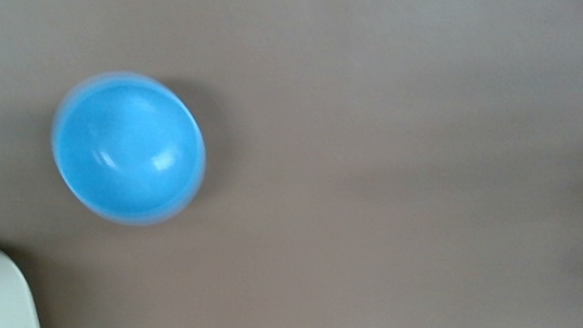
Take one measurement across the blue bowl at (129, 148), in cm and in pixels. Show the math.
Real size ~ 13.1 cm
Edge pixels: (65, 180), (192, 116)
Size in the image = sqrt((192 - 65)**2 + (180 - 116)**2) = 142 px
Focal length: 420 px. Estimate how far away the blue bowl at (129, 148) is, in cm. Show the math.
Depth = focal length * real size / size in the image = 420 * 13.1 / 142 = 38.7 cm
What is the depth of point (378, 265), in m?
0.50
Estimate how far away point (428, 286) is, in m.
0.51
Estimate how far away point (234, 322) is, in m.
0.52
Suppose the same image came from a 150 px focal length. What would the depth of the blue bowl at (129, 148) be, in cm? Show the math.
Depth = focal length * real size / size in the image = 150 * 13.1 / 142 = 13.8 cm
